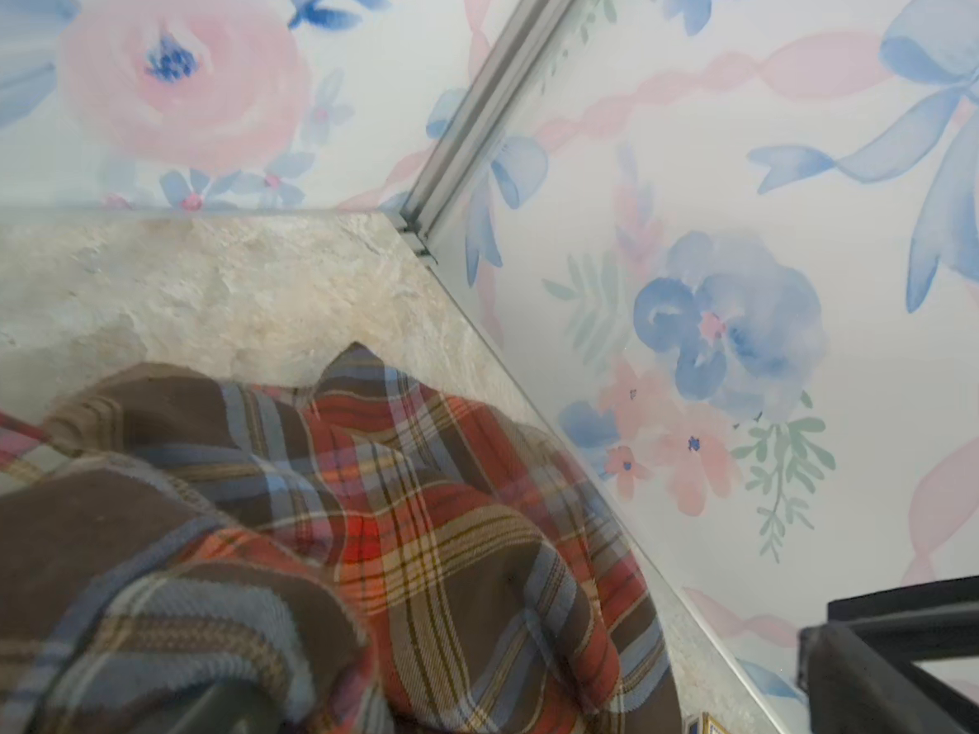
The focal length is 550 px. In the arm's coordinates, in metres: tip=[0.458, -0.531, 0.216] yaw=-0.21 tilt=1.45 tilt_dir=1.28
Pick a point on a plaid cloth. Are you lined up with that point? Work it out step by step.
Plaid cloth: pixel (346, 542)
Spot straight below the gripper: below the image
Offset right in the image ≈ -0.009 m
Offset up in the image ≈ 0.091 m
Image right, in the arm's axes = (cos(yaw), sin(yaw)) = (cos(-0.21), sin(-0.21)) = (0.978, -0.208)
Image up, in the arm's axes = (-sin(yaw), cos(yaw)) = (0.208, 0.978)
Move = offset right × image right + offset up × image up = -0.009 × (0.978, -0.208) + 0.091 × (0.208, 0.978) = (0.010, 0.091) m
Target = tip + move = (0.458, -0.531) + (0.010, 0.091) = (0.468, -0.440) m
Distance to move = √(0.010² + 0.091²) = 0.092 m
Lined up (within 0.02 m)? 0.092 ≥ 0.02, so no
